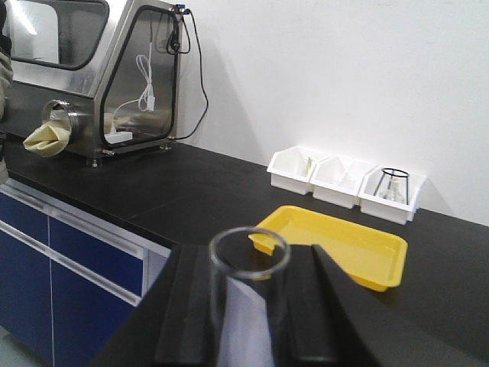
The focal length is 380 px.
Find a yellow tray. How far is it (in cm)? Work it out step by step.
Location: (370, 254)
Opposite edges: (261, 221), (403, 268)
Size in the image = sqrt((403 - 261)^2 + (268 - 221)^2) = 150 px
Physical size: about 33.0 cm
Depth = focal length * physical size / size in the image = 380 * 33.0 / 150 = 83.6 cm
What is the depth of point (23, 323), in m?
1.341
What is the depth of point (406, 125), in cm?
124.3
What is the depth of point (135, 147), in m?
1.441
